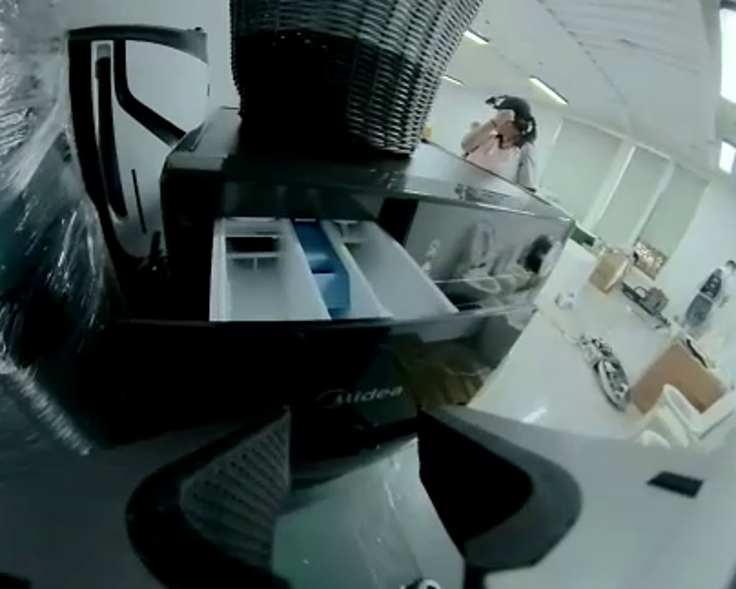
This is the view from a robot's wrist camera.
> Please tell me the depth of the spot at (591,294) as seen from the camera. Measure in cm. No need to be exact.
327 centimetres
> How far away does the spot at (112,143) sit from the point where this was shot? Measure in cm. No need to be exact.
59 centimetres
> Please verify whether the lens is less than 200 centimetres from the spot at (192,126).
yes
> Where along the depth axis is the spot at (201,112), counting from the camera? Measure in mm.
776 millimetres
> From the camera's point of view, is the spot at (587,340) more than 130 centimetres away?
yes
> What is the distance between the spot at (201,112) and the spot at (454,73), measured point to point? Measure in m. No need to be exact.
5.15 metres
